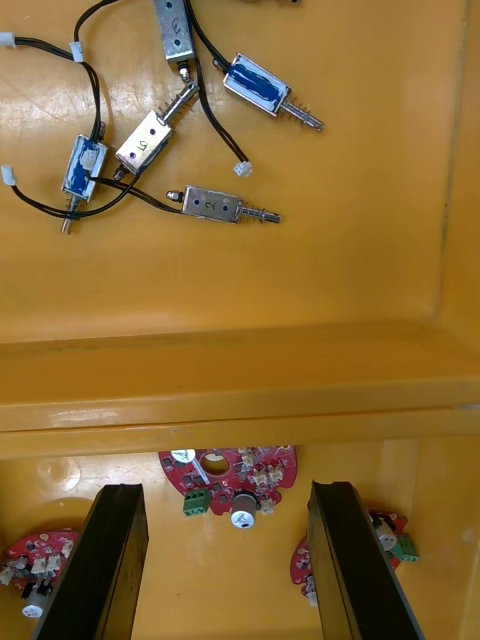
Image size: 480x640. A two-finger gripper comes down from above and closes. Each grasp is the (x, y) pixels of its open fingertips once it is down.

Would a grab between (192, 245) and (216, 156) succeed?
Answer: Yes

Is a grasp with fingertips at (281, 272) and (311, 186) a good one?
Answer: No

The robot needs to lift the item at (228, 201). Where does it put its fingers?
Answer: [[163, 217], [294, 189]]

